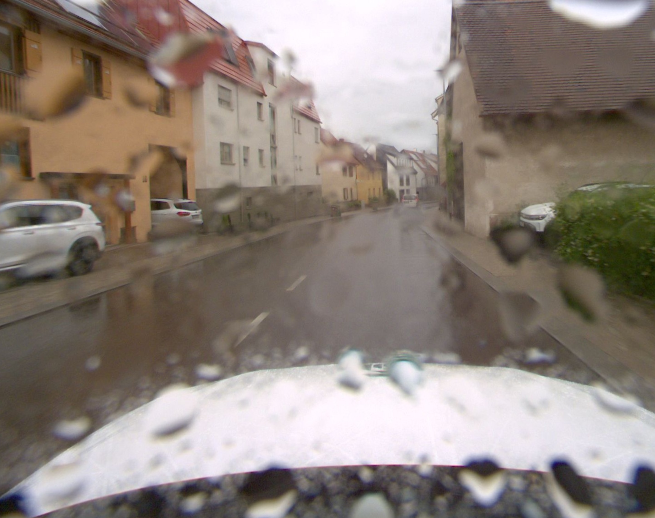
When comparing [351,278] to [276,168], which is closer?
[351,278]

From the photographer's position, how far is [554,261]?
9158 millimetres

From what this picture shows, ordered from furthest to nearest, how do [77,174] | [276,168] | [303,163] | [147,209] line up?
[303,163] > [276,168] > [147,209] > [77,174]

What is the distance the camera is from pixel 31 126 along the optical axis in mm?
12764

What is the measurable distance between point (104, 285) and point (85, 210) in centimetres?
253

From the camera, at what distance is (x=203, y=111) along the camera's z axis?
68.0 ft

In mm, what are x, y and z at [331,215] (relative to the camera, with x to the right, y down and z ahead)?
(562, -4273, 42849)

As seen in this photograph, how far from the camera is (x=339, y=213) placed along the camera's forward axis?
40.2 meters

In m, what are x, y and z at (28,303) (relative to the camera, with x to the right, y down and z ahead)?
(-4.73, 0.64, 7.91)

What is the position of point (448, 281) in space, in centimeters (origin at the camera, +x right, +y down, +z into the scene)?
(225, 38, 803)

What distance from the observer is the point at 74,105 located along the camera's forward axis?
14.1 metres

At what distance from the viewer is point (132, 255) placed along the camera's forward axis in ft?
47.1

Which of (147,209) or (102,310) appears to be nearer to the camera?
(102,310)

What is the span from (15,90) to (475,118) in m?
13.8

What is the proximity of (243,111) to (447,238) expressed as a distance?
14.7 m

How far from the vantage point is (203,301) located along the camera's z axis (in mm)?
21893

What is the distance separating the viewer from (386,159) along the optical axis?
76.7 meters

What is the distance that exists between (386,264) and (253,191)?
17.5 m

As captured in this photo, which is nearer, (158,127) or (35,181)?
(35,181)

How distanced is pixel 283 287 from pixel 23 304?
4.06 metres

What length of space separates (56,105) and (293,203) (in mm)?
20645

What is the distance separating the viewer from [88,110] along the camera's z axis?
1468 cm

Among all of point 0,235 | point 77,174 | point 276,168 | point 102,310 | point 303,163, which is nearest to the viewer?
point 0,235
